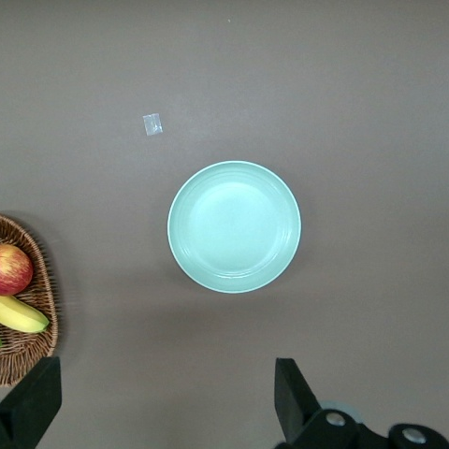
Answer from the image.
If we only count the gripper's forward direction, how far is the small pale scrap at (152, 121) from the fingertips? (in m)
0.400 m.
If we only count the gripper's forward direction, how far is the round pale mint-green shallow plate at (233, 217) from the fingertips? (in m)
0.398 m.
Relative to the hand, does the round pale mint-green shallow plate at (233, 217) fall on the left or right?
Right.
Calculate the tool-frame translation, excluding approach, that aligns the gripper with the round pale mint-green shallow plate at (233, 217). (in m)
Right 0.073 m / up 0.045 m.
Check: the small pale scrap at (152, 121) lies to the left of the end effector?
Yes.
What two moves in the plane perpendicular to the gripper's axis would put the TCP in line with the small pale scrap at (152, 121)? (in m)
Left 0.049 m / up 0.190 m.
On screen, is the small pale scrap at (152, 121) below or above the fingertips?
Above.
